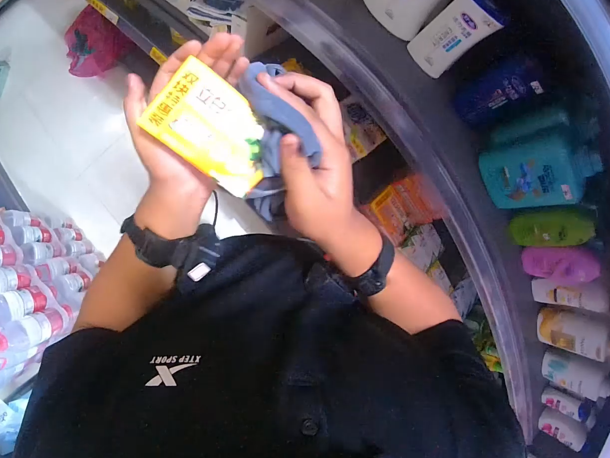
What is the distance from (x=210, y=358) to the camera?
10.94 inches

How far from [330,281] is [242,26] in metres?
0.474

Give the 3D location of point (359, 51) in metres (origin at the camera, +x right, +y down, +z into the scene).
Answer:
(0.083, -0.218, 0.335)

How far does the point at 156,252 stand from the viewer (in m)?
0.284

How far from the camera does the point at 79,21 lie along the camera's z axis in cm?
104.1

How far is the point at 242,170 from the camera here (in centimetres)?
24.4

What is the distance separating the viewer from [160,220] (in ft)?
0.886

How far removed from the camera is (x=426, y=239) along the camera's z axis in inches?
26.20

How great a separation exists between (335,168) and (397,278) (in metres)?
0.156

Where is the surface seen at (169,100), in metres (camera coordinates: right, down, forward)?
(-0.094, -0.098, 0.198)

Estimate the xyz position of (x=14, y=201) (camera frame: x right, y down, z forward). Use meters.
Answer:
(-1.386, -0.178, 0.990)

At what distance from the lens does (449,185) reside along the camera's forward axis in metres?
0.382

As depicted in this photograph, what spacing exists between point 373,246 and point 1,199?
5.437 ft

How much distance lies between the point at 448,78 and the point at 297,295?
1.253ft

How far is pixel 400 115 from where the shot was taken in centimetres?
36.7

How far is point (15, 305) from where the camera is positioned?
497 millimetres
